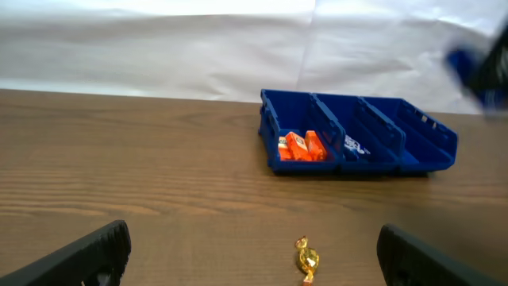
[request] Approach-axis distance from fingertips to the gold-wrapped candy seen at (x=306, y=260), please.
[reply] approximately 113 mm
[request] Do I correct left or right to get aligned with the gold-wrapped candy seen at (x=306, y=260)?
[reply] right
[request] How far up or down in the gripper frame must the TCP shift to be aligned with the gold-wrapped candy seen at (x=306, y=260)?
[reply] 149 mm down
